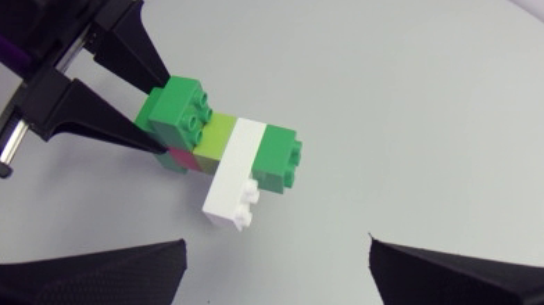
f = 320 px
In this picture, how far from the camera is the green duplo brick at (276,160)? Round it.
7 inches.
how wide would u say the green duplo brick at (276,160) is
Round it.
1 inch.
